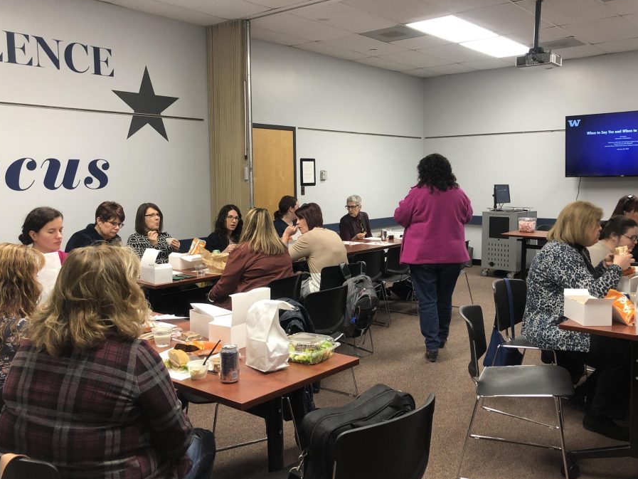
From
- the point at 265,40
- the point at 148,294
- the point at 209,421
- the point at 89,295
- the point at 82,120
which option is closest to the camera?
the point at 89,295

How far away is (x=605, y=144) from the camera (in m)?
7.84

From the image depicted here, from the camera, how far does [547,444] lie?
3169 mm

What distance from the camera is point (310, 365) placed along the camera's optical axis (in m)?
2.35

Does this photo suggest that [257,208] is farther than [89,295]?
Yes

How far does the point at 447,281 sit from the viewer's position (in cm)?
464

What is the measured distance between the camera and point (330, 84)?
786 centimetres

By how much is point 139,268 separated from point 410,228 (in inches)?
121

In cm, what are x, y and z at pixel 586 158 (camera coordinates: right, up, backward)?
(380, 115, -804)

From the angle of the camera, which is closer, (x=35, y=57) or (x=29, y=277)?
(x=29, y=277)

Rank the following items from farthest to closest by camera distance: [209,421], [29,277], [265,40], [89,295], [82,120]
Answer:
1. [265,40]
2. [82,120]
3. [209,421]
4. [29,277]
5. [89,295]

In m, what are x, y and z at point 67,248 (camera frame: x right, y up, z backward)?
(-2.17, -0.07, -5.02)

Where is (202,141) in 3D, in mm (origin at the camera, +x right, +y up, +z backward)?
(-1302, 1089, -6419)

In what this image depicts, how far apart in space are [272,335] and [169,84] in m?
4.45

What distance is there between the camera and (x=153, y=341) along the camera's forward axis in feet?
8.89

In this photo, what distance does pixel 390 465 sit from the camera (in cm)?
167

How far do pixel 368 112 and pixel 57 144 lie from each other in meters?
4.72

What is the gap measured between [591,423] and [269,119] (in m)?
5.00

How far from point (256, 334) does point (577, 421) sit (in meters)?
2.28

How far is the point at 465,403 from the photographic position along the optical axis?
3.78 meters

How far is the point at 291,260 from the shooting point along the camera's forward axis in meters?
4.47

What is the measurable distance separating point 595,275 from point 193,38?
15.6 ft

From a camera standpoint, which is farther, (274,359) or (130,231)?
(130,231)
